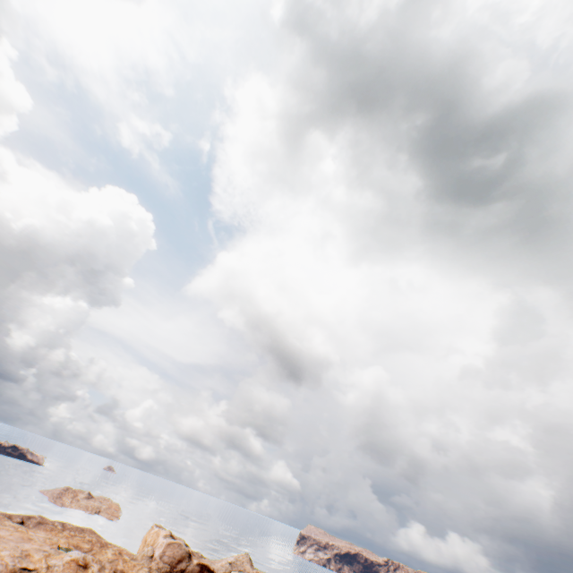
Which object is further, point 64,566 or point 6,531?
point 6,531

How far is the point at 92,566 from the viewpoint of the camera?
109 feet

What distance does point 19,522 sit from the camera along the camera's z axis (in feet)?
149

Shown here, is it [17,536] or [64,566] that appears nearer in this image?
[64,566]

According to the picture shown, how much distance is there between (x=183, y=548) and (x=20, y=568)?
120 ft

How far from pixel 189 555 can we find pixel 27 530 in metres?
30.5

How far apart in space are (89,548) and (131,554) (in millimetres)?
9567

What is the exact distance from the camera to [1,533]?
33.7 m

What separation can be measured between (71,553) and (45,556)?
2.55 m

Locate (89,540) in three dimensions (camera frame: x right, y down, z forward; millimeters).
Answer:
(-36262, 46622, 52625)

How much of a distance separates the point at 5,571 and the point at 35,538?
1213 centimetres

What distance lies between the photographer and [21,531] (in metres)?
37.3

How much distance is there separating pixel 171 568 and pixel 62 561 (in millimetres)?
30256

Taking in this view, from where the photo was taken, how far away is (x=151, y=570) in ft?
126

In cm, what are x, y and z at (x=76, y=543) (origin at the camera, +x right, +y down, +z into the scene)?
(-3600, 4398, 4912)

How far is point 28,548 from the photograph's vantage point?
108ft

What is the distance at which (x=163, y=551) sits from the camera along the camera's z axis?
5438 centimetres

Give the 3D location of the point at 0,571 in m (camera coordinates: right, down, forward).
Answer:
(-26.82, 26.73, 26.86)

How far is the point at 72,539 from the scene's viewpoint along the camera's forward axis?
49594 millimetres

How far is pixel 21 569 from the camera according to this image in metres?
28.6
